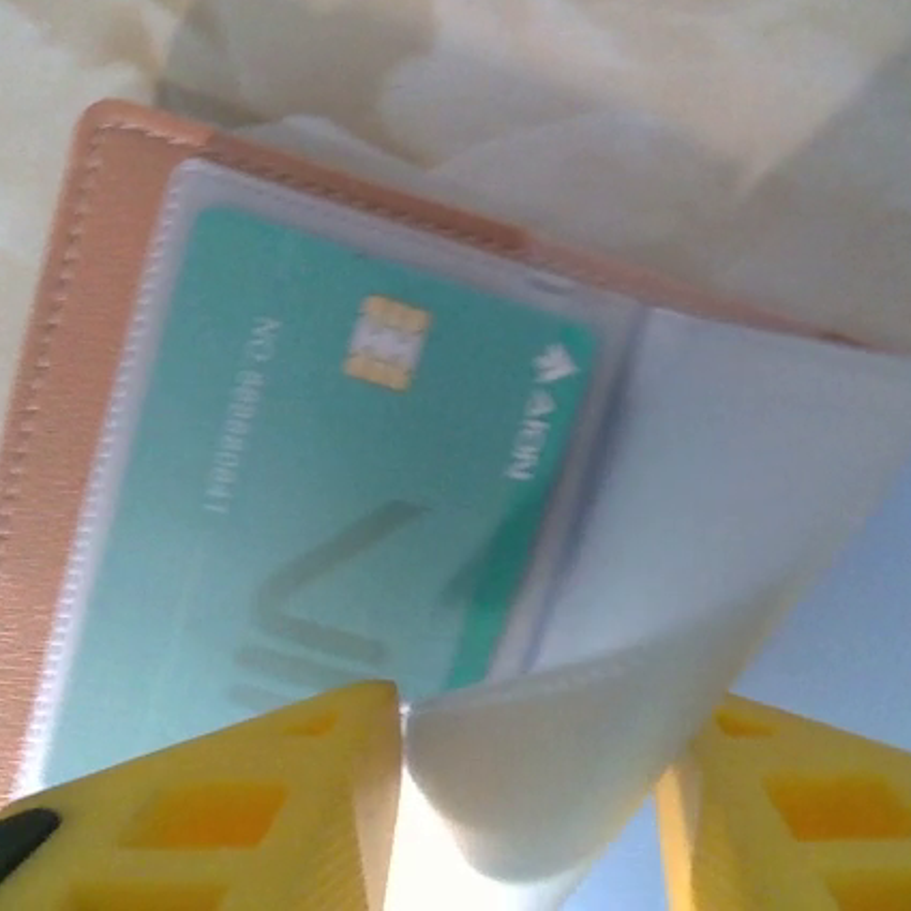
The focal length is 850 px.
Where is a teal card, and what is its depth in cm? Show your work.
Pixel: (348, 444)
Edges: (119, 489), (509, 611)
Size in pixels = √((509 − 119)² + (611 − 489)²) = 409 px
True size ≈ 5.4 cm
Distance from the camera = focal length × true size / size in pixels = 850 × 5.4 / 409 = 11.2 cm
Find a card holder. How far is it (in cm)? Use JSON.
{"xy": [129, 148], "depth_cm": 11.1}
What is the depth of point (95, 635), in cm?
11.4
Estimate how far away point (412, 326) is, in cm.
10.9
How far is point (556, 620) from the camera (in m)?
0.116
